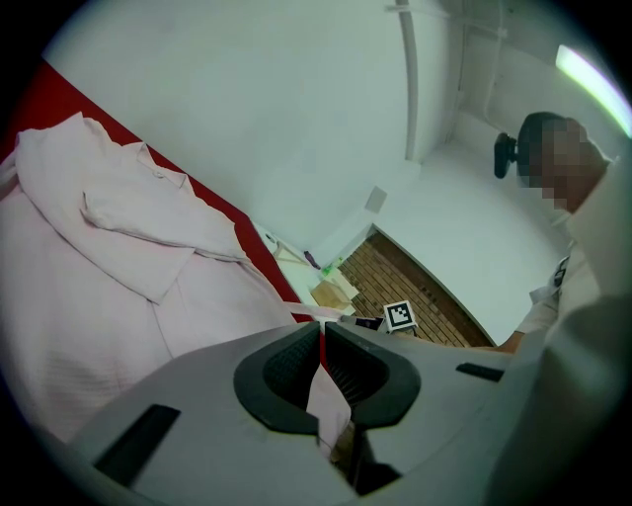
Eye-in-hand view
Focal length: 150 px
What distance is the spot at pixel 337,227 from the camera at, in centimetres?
About 133.5 centimetres.
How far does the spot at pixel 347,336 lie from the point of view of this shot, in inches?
About 3.2 inches.
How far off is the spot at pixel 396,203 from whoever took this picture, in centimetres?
About 130.4 centimetres.
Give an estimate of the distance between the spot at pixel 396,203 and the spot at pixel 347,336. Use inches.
About 59.1 inches.
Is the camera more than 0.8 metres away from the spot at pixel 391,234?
Yes.
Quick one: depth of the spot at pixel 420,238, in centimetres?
About 115.9 centimetres.
